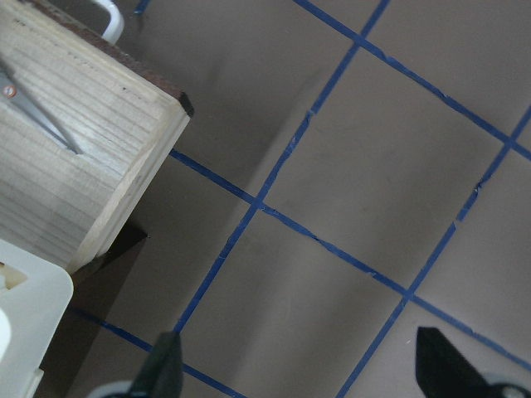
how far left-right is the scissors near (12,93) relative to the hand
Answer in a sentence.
The left/right gap between the gripper fingers and the scissors near (12,93) measures 9.9 inches left.
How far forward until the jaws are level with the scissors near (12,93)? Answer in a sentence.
To be level with the scissors near (12,93), the gripper must still advance 8.4 inches.
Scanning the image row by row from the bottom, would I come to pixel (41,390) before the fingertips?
Yes.
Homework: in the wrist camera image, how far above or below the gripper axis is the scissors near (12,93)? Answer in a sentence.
For the arm to point straight at the scissors near (12,93), its up/down shift in the gripper's own frame is 5.3 inches up.
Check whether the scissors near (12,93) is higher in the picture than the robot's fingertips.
Yes.
